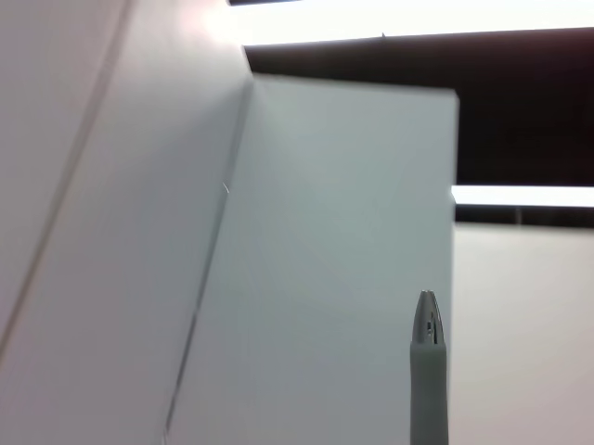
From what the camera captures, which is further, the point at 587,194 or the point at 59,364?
the point at 587,194

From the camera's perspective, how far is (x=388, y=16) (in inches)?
79.79

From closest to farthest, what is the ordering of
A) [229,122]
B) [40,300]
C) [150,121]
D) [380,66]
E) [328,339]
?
[40,300]
[150,121]
[328,339]
[229,122]
[380,66]

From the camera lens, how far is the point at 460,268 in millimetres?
3188

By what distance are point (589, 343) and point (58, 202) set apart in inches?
112.82

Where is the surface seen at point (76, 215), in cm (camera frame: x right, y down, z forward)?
(-21.9, -1.0, 58.3)

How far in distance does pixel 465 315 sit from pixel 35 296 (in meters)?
2.76

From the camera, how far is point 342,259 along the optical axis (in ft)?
3.04

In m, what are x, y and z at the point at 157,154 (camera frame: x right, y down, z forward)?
(-0.178, -0.095, 0.758)

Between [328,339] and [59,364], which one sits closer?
[59,364]

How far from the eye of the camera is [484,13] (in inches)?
74.87

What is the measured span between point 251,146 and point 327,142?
147 mm

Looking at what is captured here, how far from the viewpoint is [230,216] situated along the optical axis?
1010mm

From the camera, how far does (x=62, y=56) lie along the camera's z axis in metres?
0.55

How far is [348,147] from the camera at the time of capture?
1040 mm

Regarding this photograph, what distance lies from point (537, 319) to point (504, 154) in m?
1.14

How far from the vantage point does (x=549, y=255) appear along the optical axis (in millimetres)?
3152

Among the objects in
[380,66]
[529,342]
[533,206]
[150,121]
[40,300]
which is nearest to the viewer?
[40,300]

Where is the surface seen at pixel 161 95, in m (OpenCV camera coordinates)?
(-0.173, -0.175, 0.766)

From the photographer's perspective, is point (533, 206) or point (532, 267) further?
point (533, 206)

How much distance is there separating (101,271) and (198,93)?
1.211ft

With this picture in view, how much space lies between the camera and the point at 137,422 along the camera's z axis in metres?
0.74

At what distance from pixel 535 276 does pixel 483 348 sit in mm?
543
